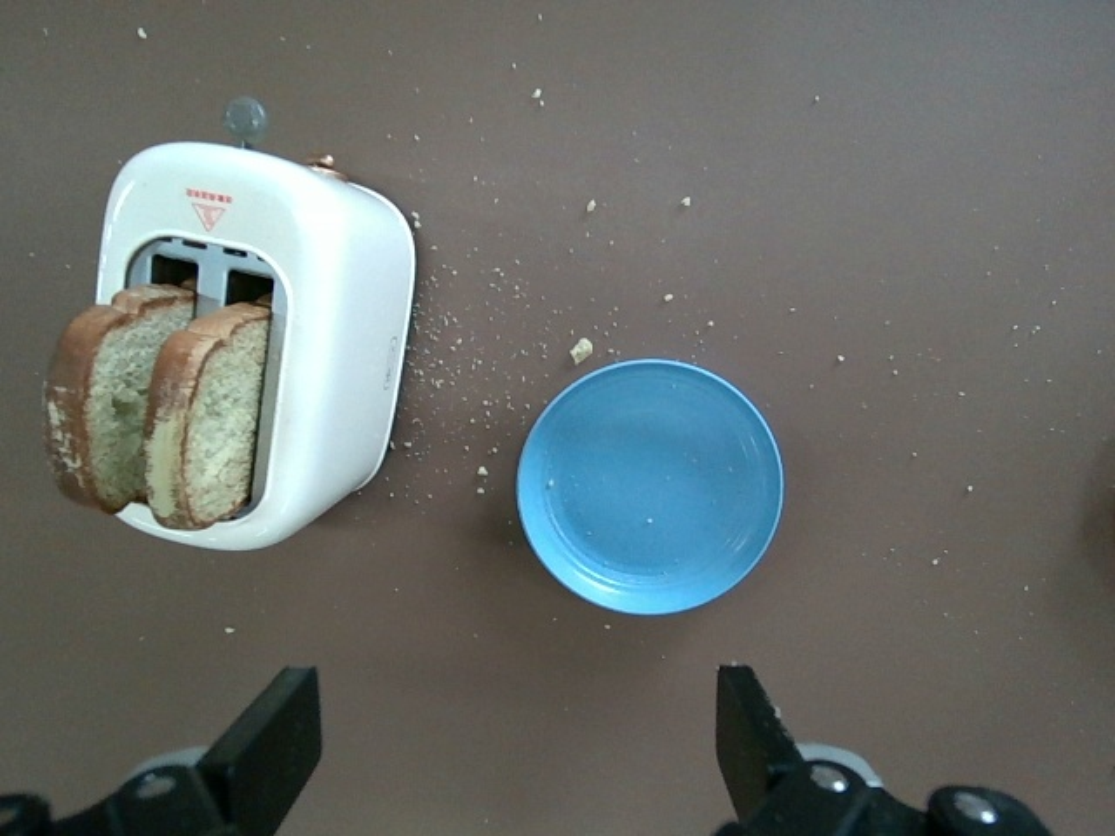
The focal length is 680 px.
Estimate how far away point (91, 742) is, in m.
0.597
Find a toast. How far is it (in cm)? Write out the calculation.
Position in the image: (98, 378)
Endpoints: (78, 500), (134, 288)
Apparent size = √((134 − 78)² + (500 − 288)²) = 219 px
Actual size ≈ 10.4 cm
Depth = focal length × actual size / apparent size = 680 × 10.4 / 219 = 32.3 cm
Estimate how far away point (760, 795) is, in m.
0.113
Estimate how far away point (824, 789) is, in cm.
10.0
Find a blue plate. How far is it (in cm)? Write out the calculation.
Position in the image: (648, 465)
Endpoints: (558, 579), (741, 395)
Apparent size = √((741 − 558)² + (579 − 395)²) = 260 px
Actual size ≈ 19.6 cm
Depth = focal length × actual size / apparent size = 680 × 19.6 / 260 = 51.3 cm
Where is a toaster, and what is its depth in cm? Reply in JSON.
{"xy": [246, 222], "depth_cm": 34.3}
